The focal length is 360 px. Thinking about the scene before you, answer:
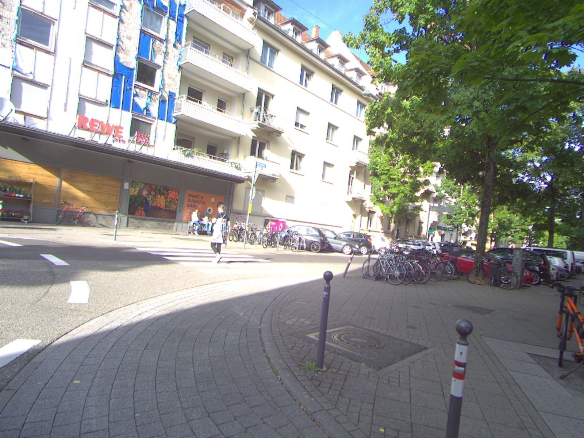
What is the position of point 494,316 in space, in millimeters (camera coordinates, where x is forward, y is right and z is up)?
(7095, 4139, -1915)

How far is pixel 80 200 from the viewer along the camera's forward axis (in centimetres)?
1758

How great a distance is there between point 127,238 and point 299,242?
8337mm

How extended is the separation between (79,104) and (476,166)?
18.4 metres

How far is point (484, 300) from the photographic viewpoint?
9.09m

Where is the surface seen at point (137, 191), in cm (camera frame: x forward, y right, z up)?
(1943, -806, 139)

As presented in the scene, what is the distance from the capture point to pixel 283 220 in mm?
26850

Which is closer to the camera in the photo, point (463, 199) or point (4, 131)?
point (4, 131)

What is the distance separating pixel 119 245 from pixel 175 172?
9060mm

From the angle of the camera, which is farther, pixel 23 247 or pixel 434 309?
pixel 23 247

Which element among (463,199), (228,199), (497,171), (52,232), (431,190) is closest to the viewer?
(52,232)

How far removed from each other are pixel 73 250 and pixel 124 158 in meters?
8.28

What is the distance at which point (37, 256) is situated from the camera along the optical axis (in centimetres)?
840

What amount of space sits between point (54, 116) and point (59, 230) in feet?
18.4

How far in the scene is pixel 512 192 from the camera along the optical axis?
52.6 ft

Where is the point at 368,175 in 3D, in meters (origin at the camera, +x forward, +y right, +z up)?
(35.91, 7.77, 4.20)

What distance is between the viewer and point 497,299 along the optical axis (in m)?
9.47

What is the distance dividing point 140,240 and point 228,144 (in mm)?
11065

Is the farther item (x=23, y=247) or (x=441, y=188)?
(x=441, y=188)

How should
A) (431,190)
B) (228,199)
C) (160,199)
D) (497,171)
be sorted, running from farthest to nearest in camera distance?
1. (431,190)
2. (228,199)
3. (160,199)
4. (497,171)

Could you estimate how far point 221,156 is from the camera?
2435 cm

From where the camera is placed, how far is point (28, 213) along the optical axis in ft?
51.8

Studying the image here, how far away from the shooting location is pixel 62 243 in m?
11.4
